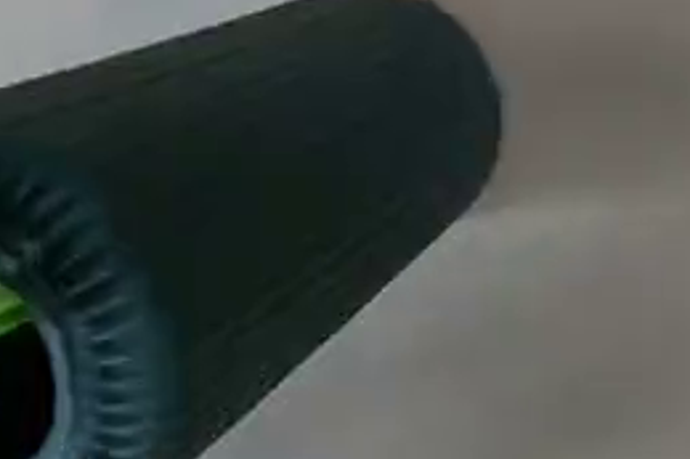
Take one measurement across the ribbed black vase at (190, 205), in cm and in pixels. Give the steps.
Actual size: about 8.4 cm
Endpoints: (144, 49), (251, 408)
Apparent size = sqrt((251 - 144)^2 + (408 - 49)^2) = 375 px
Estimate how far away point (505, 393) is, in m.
0.372
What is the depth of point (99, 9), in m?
0.393
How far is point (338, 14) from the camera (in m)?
0.298
